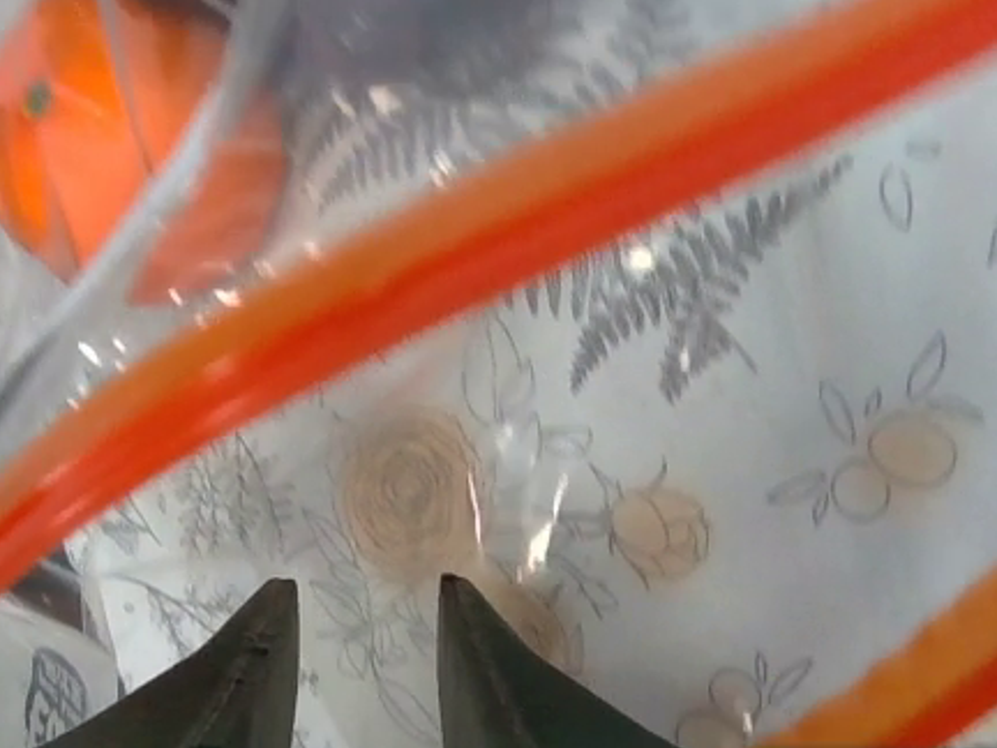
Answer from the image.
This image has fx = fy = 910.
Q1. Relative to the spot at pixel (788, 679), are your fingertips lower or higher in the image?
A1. higher

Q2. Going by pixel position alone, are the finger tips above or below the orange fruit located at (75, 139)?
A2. below

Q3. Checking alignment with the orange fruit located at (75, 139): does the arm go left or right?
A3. left

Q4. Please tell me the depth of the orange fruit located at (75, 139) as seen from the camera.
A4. ~8.2 in

